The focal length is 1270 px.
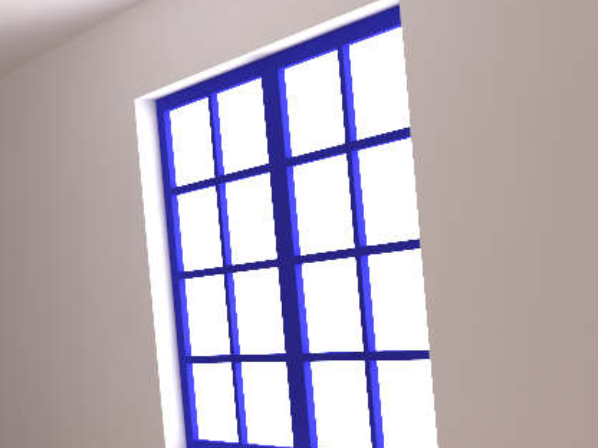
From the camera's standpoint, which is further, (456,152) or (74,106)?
(74,106)

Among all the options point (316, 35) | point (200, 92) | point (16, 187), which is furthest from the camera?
point (16, 187)

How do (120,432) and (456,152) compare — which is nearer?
(456,152)

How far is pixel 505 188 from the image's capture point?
11.0 feet

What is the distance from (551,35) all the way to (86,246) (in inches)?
114

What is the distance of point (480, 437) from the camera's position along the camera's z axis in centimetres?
348

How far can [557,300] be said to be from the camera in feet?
10.6

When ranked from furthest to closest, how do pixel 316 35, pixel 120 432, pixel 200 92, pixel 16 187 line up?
pixel 16 187, pixel 120 432, pixel 200 92, pixel 316 35

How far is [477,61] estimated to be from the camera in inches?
136

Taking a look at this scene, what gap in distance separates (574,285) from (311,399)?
56.8 inches

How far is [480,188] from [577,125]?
38 centimetres

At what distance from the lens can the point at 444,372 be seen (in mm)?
3597

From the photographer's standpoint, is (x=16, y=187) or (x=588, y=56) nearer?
(x=588, y=56)

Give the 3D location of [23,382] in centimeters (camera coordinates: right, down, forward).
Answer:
(-136, 79, 629)

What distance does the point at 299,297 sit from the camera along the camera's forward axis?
439 cm

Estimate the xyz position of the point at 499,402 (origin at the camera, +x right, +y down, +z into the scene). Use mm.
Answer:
(542, 483, 3410)

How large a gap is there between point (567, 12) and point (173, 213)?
232 centimetres

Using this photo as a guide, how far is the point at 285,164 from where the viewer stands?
14.5 feet

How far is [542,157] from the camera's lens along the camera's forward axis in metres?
3.25

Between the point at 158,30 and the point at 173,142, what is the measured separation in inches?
19.3

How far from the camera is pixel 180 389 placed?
5118 mm

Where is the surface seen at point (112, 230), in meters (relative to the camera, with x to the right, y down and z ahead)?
(-0.78, 0.03, 5.36)

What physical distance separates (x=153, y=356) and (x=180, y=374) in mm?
130
